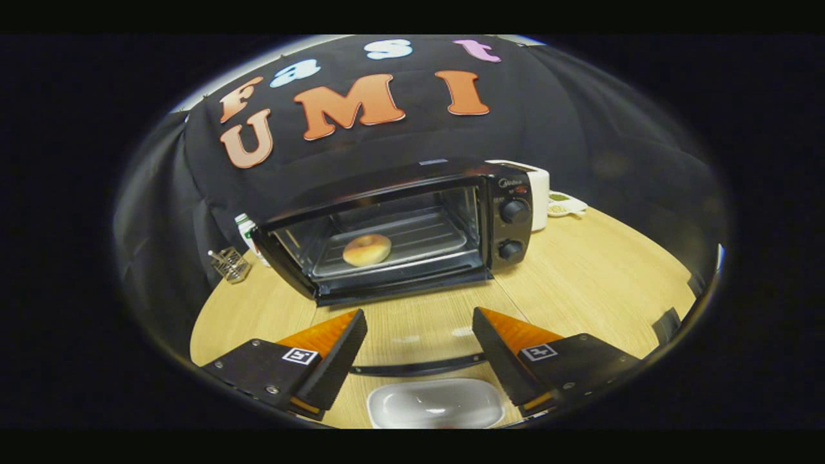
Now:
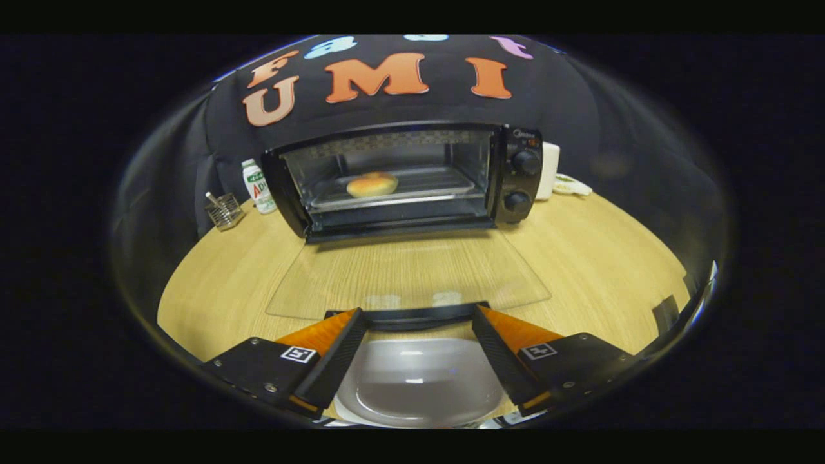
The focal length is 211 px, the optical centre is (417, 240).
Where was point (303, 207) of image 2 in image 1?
[306, 275]
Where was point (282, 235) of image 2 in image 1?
[290, 294]
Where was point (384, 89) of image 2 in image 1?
[360, 119]
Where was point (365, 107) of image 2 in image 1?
[345, 142]
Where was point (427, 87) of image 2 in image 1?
[402, 113]
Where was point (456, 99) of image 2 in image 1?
[434, 123]
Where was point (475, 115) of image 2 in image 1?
[457, 138]
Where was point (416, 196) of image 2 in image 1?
[411, 260]
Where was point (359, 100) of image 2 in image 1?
[337, 135]
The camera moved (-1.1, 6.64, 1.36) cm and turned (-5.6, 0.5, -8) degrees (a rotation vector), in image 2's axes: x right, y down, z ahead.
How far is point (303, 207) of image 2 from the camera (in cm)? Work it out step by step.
In image 1: (306, 275)
Lens distortion: too large to triangulate
Depth by eye ≈ 27.2 cm
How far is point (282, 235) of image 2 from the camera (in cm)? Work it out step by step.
In image 1: (290, 294)
Lens distortion: too large to triangulate
Depth by eye ≈ 36.3 cm
